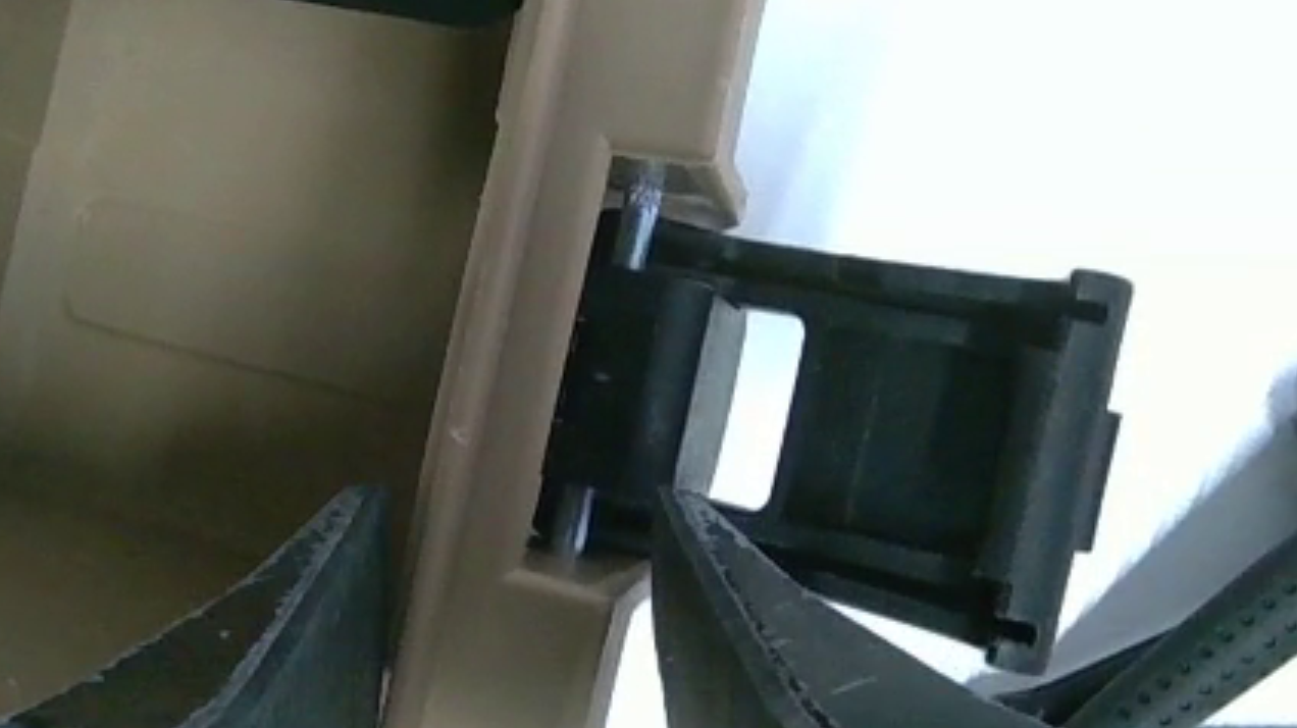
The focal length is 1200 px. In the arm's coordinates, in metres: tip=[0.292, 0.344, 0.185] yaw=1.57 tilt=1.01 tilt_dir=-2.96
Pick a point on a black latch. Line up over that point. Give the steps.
Black latch: pixel (913, 423)
Where the gripper would land: (505, 499)
Gap right in the picture ≈ 0.049 m
Gap up in the picture ≈ 0.009 m
Picture right, in the arm's axes = (cos(yaw), sin(yaw)) = (cos(1.57), sin(1.57)) = (0.001, 1.000)
Picture up, in the arm's axes = (-sin(yaw), cos(yaw)) = (-1.000, 0.001)
Move = gap right × picture right + gap up × picture up = 0.049 × (0.001, 1.000) + 0.009 × (-1.000, 0.001) = (-0.009, 0.049) m
Goal = tip + move = (0.292, 0.344) + (-0.009, 0.049) = (0.283, 0.393) m
Length of the move = √((-0.009)² + 0.049²) = 0.050 m
Already lined up (within 0.02 m)? 0.050 ≥ 0.02, so no
